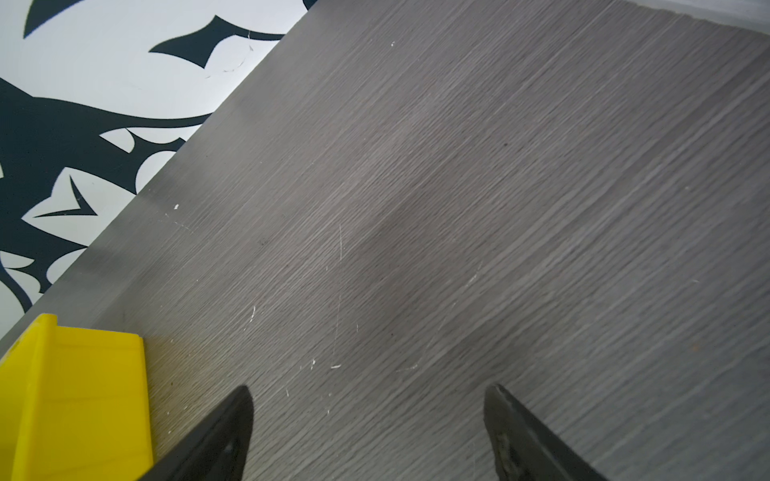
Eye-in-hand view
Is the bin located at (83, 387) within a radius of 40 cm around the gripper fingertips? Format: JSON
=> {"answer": true}
